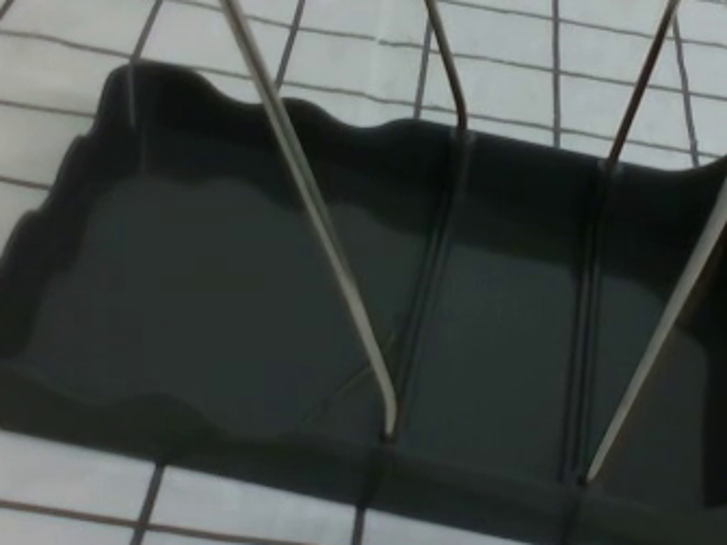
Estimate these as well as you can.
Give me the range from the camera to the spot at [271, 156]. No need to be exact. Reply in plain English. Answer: The estimated depth of the spot at [271, 156] from the camera is 42 centimeters.
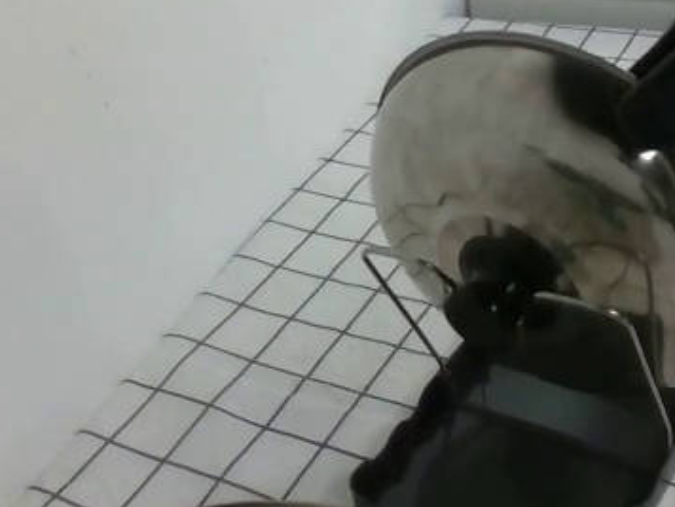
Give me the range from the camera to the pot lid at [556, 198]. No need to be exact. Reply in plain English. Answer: The estimated depth of the pot lid at [556, 198] from the camera is 51 centimeters.
